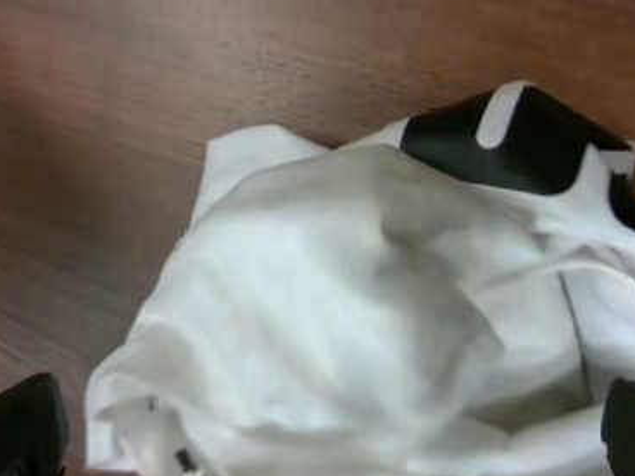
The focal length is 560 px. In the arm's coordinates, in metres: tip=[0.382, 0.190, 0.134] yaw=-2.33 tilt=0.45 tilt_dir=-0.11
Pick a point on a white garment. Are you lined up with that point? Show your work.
White garment: at (399, 314)
Spot straight below the gripper: (445, 256)
Error right in the image ≈ -0.005 m
Error up in the image ≈ -0.005 m
Image right, in the arm's axes = (cos(yaw), sin(yaw)) = (cos(-2.33), sin(-2.33)) = (-0.688, -0.725)
Image up, in the arm's axes = (-sin(yaw), cos(yaw)) = (0.725, -0.688)
Move = error right · image right + error up · image up = -0.005 · (-0.688, -0.725) + (-0.005) · (0.725, -0.688) = (0.000, 0.007) m
New position = tip + move = (0.382, 0.190) + (0.000, 0.007) = (0.382, 0.197) m
Distance to move = √(0.000² + 0.007²) = 0.007 m
Lined up (within 0.02 m)? 0.007 < 0.02, so yes
